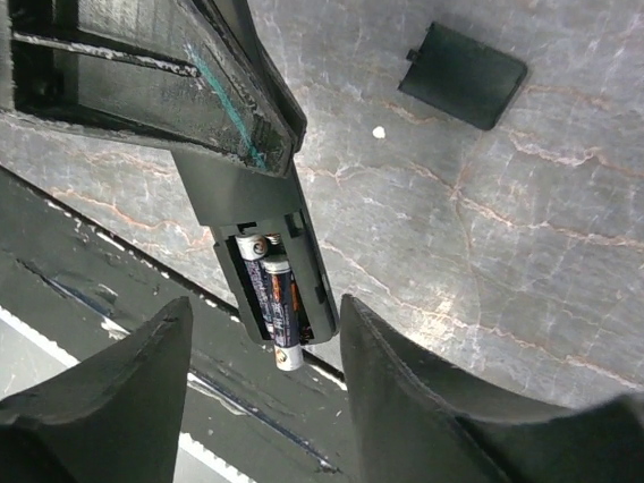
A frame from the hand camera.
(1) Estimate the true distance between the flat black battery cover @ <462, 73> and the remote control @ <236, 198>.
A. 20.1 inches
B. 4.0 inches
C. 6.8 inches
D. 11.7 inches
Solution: C
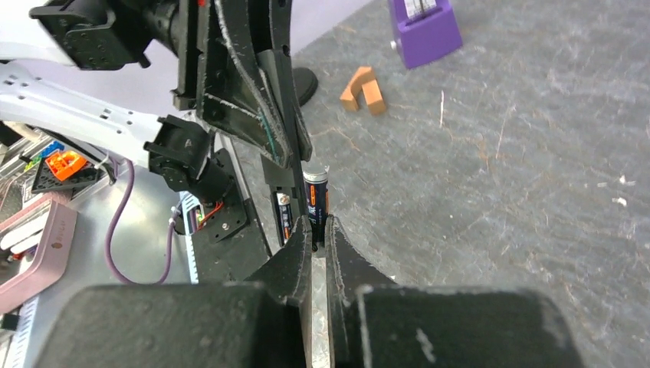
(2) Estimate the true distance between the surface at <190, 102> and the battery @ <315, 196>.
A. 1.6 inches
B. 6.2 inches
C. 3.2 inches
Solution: B
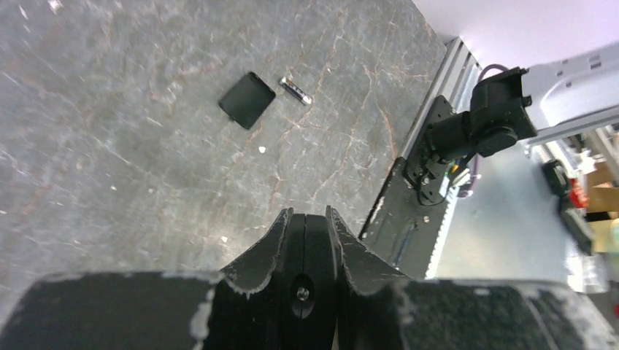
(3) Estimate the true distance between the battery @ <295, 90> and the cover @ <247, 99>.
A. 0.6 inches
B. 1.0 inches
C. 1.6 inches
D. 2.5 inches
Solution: D
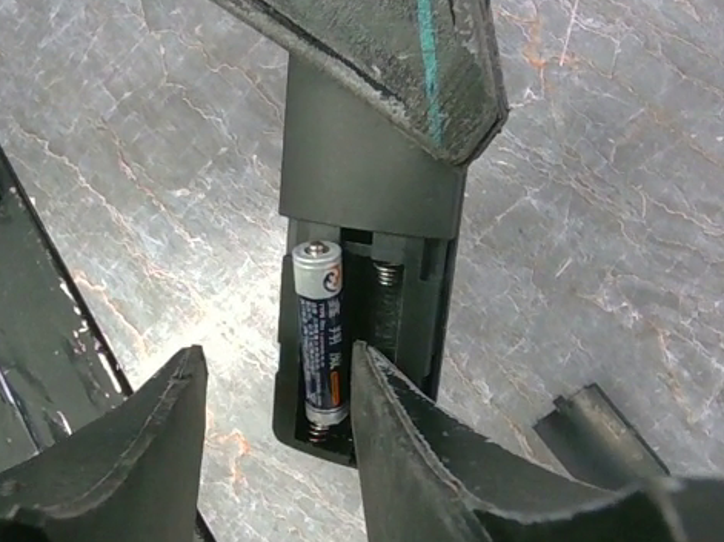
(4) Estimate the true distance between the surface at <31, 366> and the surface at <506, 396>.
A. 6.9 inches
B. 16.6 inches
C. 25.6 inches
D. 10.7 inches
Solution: D
